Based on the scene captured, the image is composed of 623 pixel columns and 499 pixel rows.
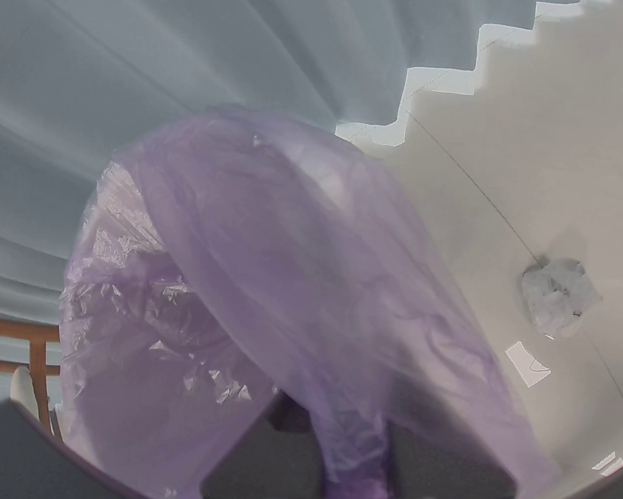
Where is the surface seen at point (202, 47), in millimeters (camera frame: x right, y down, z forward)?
(-123, -199, 203)

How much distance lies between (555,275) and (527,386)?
17.4 cm

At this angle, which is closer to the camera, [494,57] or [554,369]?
[554,369]

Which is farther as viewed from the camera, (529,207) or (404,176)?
(404,176)

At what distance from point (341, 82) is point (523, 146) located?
33.6 cm

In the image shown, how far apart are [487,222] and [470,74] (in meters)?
0.32

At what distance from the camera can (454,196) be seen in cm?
37.0

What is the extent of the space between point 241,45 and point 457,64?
0.40m

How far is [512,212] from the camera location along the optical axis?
0.32 metres

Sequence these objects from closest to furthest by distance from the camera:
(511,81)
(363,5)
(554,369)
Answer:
(363,5)
(554,369)
(511,81)

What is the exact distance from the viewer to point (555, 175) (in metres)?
0.28

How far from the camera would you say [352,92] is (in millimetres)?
368

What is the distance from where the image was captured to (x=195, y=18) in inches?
7.25

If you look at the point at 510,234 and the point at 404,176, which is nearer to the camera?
the point at 510,234

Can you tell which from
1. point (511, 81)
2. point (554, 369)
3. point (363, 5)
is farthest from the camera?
point (511, 81)

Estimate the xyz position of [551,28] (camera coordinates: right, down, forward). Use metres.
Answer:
(0.518, -0.479, 0.257)

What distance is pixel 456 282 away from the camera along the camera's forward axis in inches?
13.94

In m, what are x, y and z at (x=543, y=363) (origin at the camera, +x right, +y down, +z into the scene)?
(0.326, 0.186, 0.263)

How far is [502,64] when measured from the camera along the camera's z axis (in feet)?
1.07

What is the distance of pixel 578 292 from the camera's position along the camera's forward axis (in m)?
0.20

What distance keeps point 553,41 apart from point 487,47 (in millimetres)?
160

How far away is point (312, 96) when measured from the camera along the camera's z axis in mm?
370

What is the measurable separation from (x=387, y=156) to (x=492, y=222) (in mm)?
228
